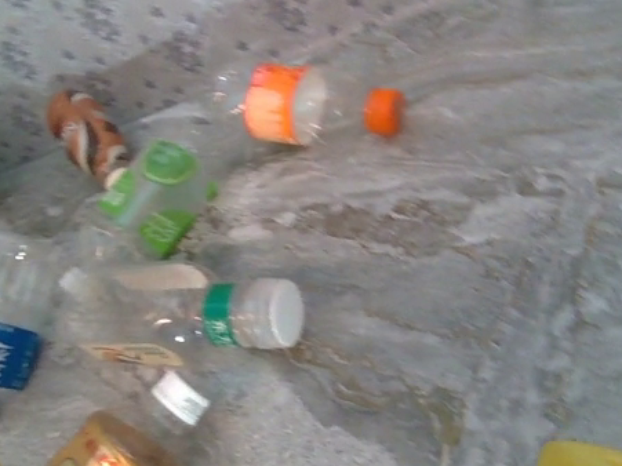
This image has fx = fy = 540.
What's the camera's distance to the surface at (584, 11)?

approx. 396 millimetres

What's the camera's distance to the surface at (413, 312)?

approx. 308 millimetres

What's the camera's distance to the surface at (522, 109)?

approx. 365 millimetres

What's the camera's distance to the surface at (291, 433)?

approx. 292 millimetres

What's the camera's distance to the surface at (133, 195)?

approx. 394 millimetres

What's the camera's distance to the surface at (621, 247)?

approx. 284 millimetres

